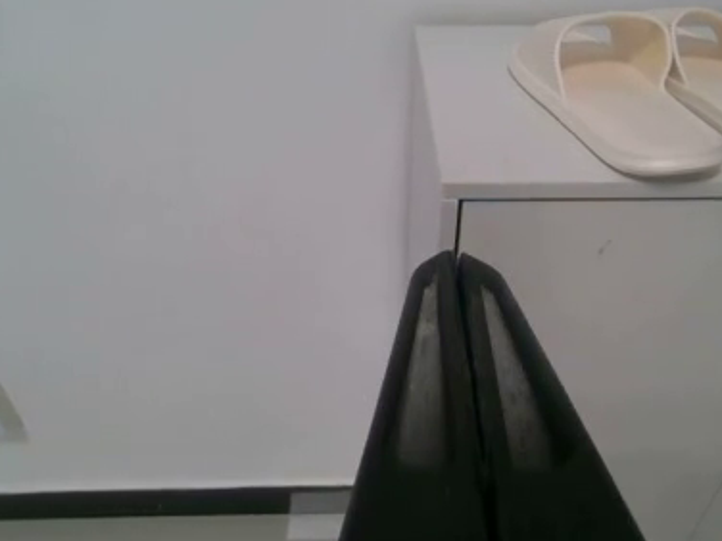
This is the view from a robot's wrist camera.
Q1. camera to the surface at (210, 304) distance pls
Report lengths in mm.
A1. about 806 mm

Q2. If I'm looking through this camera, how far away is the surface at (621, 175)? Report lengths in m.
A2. about 0.367 m

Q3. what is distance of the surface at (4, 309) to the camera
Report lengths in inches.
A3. about 31.9 in

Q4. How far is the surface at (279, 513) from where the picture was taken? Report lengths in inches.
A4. about 41.7 in

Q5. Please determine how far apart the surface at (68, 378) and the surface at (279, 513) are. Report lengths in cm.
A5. about 41.4 cm

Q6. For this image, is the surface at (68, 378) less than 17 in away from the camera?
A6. nope

